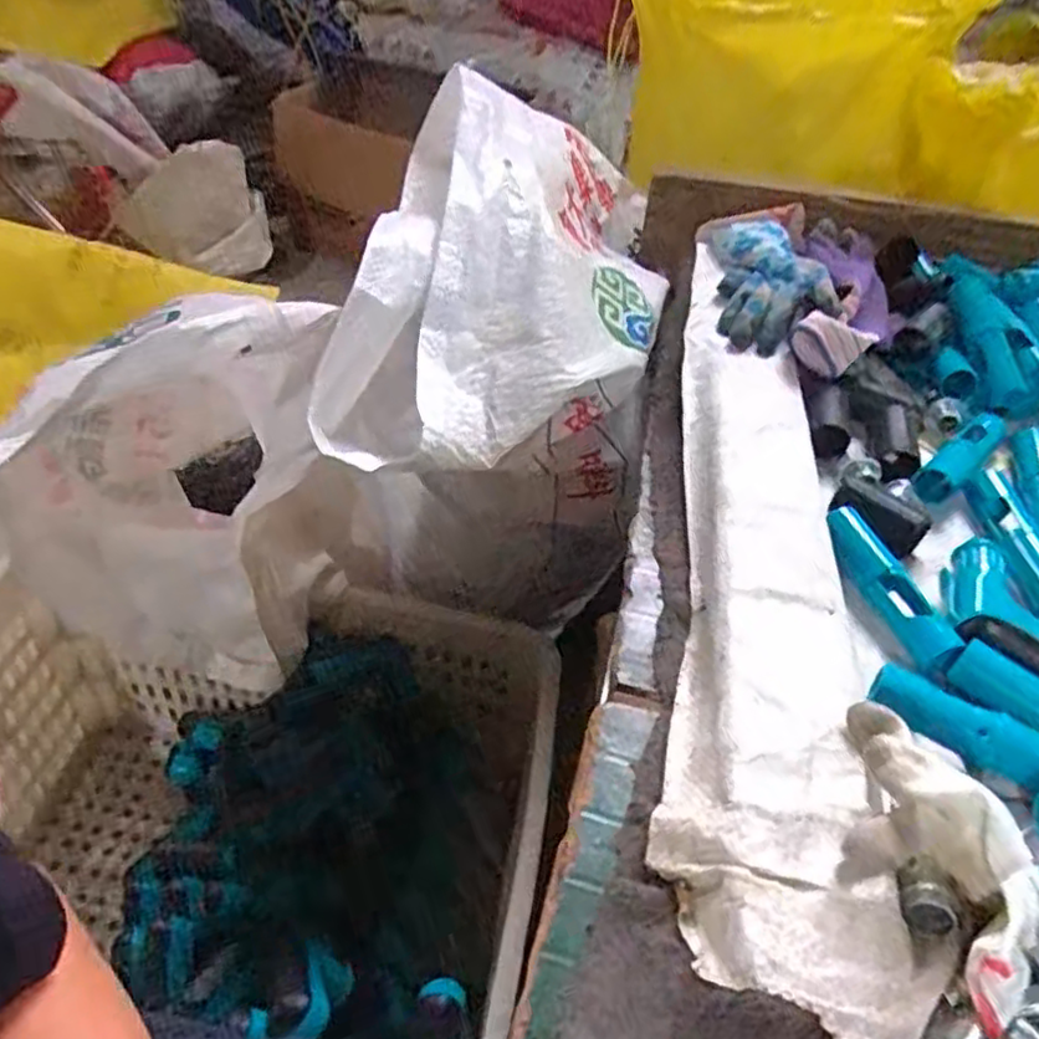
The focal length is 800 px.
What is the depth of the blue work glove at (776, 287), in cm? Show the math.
Edges: (765, 218), (765, 357)
Real size ~ 13.0 cm
Apparent size = 357 - 218 = 139 px
Distance = focal length * real size / apparent size = 800 * 13.0 / 139 = 74.8 cm
